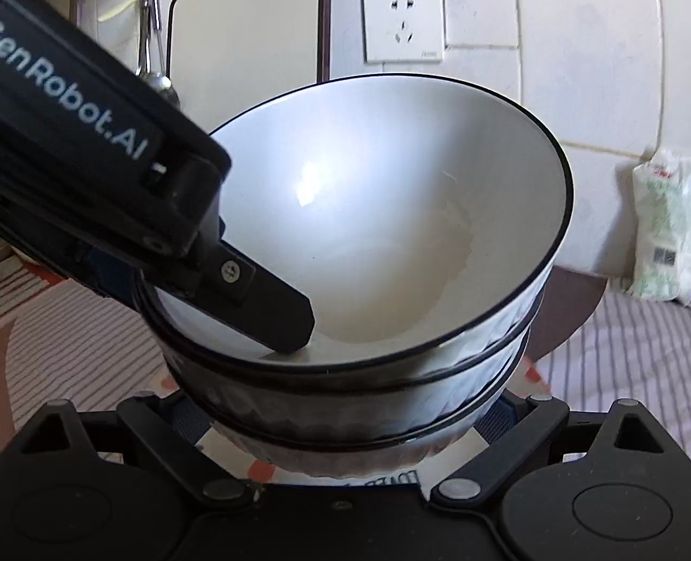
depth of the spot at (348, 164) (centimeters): 14.5
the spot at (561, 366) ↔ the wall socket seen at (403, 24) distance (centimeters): 36.6
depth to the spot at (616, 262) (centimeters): 35.8
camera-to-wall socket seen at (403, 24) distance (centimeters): 36.0
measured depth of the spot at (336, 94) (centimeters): 13.5
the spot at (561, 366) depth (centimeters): 24.8
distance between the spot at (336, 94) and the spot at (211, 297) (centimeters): 9.1
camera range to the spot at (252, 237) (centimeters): 13.9
